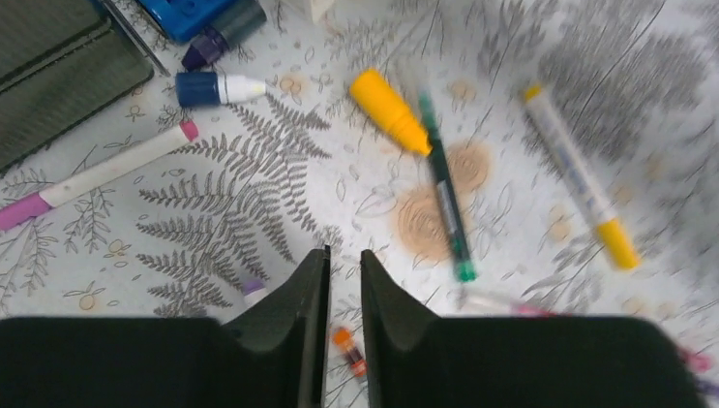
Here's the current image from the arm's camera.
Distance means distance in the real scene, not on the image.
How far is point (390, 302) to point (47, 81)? 0.214 m
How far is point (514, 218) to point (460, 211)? 0.034 m
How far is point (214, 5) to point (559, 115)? 0.221 m
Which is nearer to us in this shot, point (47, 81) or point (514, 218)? point (47, 81)
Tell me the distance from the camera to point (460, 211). 0.252 m
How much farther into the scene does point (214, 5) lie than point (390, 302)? 0.154 m
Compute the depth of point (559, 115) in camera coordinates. 0.258 m
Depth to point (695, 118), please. 0.274 m
